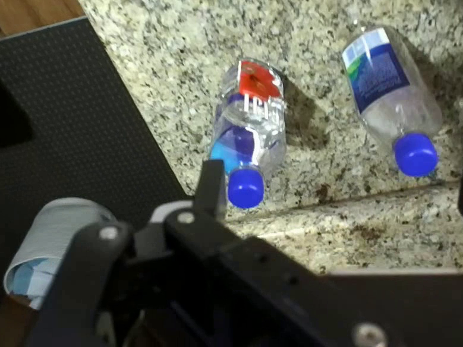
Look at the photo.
Grasp planning: width of the labelled bottle at (397, 105)?

~5.9 cm

Distance of the blue cap at (416, 154) from the lens?

~32.9 cm

How wide does the blue cap at (416, 154) measure?

~3.0 cm

Report the depth value at the labelled bottle at (397, 105).

~35.3 cm

